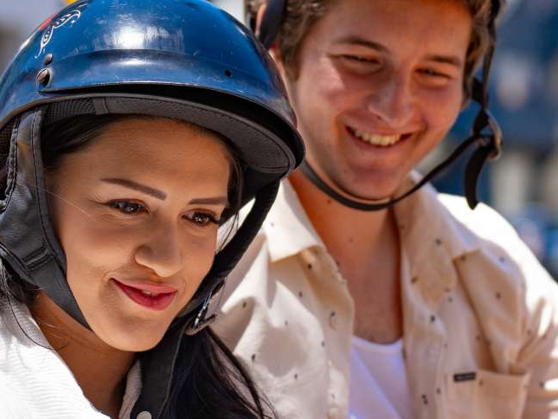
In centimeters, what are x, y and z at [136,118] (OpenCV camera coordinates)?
(-19, -12, 166)

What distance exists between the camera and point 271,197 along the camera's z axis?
197 centimetres

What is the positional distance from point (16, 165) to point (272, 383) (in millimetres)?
723

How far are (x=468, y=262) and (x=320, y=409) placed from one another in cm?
52

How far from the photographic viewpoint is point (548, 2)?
28310mm

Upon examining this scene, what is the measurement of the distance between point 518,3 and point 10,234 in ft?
86.8

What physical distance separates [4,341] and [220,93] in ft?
1.44

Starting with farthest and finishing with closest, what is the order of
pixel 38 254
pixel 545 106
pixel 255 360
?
pixel 545 106
pixel 255 360
pixel 38 254

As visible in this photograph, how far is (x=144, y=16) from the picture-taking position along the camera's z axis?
5.48ft

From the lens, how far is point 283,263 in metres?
2.29

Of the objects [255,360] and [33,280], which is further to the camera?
[255,360]

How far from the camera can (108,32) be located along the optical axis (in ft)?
5.41

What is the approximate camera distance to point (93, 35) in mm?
1652

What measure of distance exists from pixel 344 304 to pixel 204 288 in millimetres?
538

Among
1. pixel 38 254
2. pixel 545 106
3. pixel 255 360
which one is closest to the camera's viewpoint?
pixel 38 254

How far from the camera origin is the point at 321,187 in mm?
2364

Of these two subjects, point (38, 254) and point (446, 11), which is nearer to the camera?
point (38, 254)

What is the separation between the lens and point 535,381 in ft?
8.41

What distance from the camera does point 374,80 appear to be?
7.49 ft

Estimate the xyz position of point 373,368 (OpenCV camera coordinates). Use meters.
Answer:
(0.18, 0.31, 2.38)

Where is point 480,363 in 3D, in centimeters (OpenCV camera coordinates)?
(41, 31, 246)

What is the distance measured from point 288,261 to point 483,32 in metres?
0.62

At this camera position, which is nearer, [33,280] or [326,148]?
[33,280]
